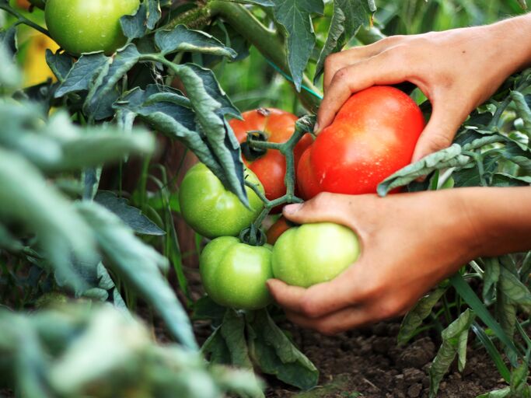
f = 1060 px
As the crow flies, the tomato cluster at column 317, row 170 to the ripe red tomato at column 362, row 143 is 0.04 m.
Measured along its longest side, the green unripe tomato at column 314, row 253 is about 0.06 m.
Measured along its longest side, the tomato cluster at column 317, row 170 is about 0.20 m.
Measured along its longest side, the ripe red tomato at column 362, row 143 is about 0.10 m.
